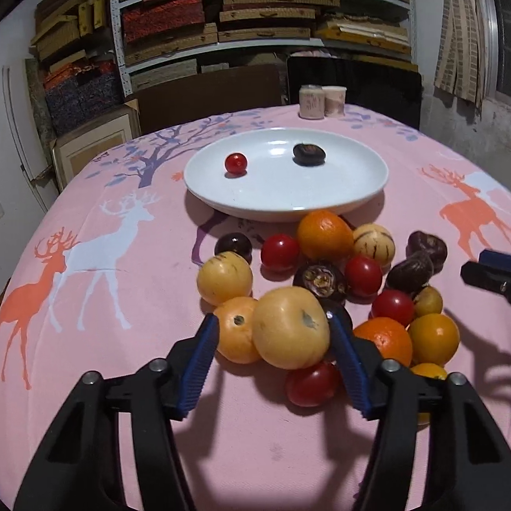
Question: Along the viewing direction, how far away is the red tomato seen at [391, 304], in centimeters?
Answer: Roughly 14.5 centimeters from the viewpoint.

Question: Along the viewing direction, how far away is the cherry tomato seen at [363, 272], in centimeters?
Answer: Roughly 16.7 centimeters from the viewpoint.

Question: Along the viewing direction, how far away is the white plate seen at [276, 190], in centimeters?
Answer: Roughly 27.8 centimeters from the viewpoint.

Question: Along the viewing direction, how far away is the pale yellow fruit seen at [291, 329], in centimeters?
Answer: Roughly 10.7 centimeters from the viewpoint.

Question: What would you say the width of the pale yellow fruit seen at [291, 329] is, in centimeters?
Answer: Maybe 3.7 centimeters.

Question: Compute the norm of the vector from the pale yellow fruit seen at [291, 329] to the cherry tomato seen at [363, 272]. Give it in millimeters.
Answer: It comes to 85 millimeters.

